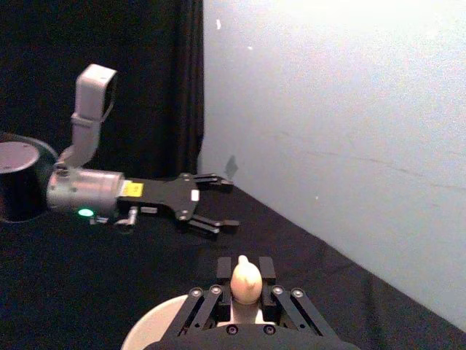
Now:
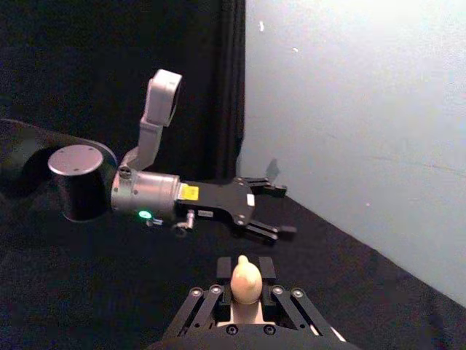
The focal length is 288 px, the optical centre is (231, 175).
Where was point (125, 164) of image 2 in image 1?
[62, 161]
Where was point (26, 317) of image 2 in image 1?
out of view
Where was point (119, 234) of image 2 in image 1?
[68, 235]
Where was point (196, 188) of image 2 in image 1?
[140, 185]
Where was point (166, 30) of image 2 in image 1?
[120, 24]
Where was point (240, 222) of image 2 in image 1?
[182, 218]
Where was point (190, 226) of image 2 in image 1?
[131, 223]
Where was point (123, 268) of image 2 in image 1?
[68, 270]
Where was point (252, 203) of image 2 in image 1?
[196, 199]
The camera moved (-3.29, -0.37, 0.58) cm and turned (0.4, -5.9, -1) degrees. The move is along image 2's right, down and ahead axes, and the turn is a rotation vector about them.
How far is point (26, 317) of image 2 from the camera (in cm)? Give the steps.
In image 1: out of view, so can't triangulate
Depth by eye ≈ 32.6 cm
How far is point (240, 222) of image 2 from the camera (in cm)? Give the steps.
In image 1: (182, 218)
Lens distortion: small
Corrected for the turn = (182, 218) rotated by (-0.4, 5.9, 1) degrees = (211, 219)
Disparity in x = 211 − 240 = -29 px
Pixels from centre = 211 − 231 = -20 px
Depth = (focal length × move right − pixels from centre × move ahead) / disparity = (288 × (-3.29) − (-20) × 0.58) / (-29) = (-947.52 − (-11.6)) / (-29) = -935.92 / (-29) = 32.3 cm
